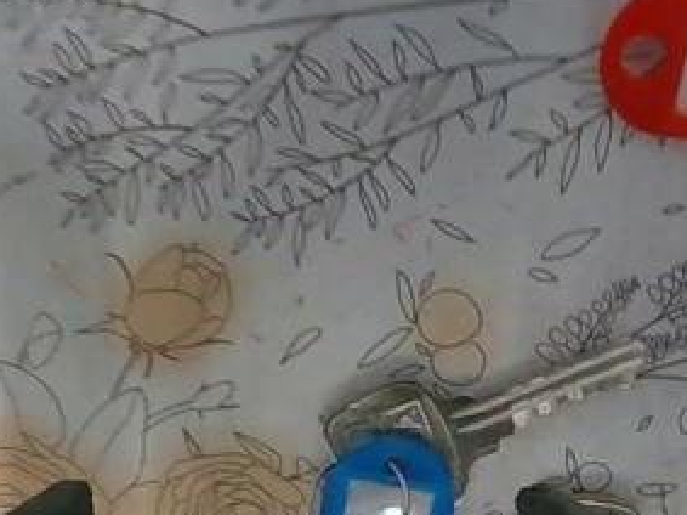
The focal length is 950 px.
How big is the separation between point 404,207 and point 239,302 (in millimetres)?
30

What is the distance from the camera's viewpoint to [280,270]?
0.503 ft

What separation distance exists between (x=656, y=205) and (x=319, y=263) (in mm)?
52

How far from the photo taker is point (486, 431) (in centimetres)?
15.5

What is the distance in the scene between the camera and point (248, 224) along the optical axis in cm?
15.2

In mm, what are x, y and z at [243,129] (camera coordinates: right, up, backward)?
(-15, 19, -150)

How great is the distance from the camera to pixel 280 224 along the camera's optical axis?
15.2 cm

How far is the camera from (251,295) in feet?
0.51

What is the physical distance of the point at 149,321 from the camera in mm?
156

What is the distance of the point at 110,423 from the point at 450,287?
6.2cm

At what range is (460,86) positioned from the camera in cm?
14.7

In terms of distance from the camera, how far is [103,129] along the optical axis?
151mm

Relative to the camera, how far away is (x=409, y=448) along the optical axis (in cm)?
15.4

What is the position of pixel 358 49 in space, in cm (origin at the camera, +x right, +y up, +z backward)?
(0.2, 3.0, -14.7)

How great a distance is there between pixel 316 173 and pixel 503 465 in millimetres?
57

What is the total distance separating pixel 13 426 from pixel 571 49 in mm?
109

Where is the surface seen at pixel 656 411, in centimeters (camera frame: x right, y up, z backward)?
(5.1, -2.5, -15.4)
